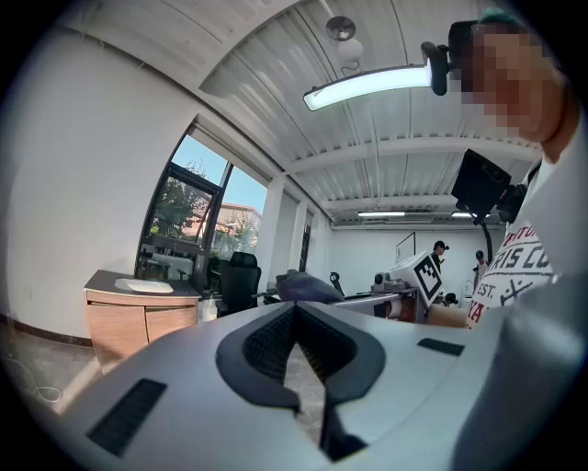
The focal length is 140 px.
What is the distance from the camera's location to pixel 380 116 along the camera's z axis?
1288 mm

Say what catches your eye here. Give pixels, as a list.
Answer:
- ceiling (276, 83)

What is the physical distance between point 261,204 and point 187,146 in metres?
1.57

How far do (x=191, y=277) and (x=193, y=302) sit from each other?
3.030 feet

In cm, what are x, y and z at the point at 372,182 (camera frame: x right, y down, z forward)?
(171.9, -116.5, 272.9)

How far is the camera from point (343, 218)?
4581 mm

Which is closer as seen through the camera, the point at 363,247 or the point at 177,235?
the point at 177,235

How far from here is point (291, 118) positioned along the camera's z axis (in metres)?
1.60

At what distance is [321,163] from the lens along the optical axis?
88.58 inches

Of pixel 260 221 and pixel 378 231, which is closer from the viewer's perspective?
pixel 260 221

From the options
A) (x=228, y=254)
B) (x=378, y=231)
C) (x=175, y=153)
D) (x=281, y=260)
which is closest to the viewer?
(x=175, y=153)

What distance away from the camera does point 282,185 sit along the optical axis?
263.3 centimetres

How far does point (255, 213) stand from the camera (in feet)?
8.24

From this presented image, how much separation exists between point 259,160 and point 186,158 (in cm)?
111.0

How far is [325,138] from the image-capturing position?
6.156 ft

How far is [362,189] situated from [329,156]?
4.816ft

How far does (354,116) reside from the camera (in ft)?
4.60

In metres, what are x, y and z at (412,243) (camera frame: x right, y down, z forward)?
(1.938, 0.131, 1.874)
